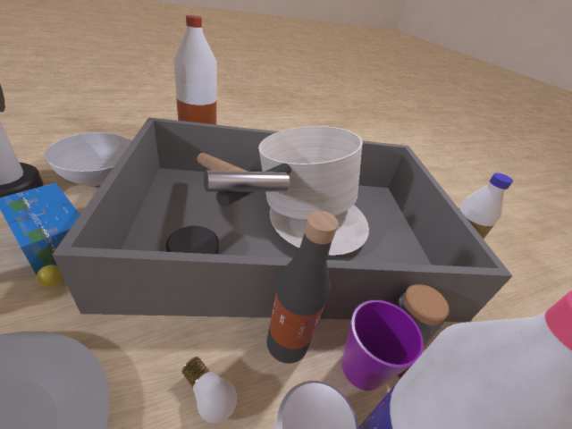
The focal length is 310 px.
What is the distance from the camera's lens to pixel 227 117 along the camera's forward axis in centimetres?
101.1

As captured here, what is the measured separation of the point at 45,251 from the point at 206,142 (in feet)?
1.208

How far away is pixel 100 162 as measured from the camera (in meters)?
0.701

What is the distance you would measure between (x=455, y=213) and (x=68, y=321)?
2.060ft

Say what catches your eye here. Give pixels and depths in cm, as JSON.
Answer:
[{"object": "bottle", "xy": [302, 291], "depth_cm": 32.6}, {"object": "pot", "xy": [310, 180], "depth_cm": 53.4}, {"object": "cup", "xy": [382, 341], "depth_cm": 42.5}, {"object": "ball", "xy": [49, 276], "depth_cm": 43.6}]

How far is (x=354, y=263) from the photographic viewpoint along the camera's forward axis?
41.3 cm

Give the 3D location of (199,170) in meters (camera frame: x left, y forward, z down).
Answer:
(0.206, 0.736, -0.106)

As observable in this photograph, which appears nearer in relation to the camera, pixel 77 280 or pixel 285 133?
pixel 77 280

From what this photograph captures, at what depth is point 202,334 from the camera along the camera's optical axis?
1.412 feet

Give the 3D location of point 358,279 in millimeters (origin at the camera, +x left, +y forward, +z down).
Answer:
(-100, 420, 89)

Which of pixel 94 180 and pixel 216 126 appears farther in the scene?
pixel 216 126

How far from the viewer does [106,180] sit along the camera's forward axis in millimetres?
472

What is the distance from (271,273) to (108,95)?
3.134 ft

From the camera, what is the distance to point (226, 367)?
0.401 metres

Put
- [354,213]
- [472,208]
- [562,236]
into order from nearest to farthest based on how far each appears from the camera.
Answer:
[472,208], [354,213], [562,236]

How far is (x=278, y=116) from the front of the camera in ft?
3.545

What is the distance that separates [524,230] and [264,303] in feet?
2.273

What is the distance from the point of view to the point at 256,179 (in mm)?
398
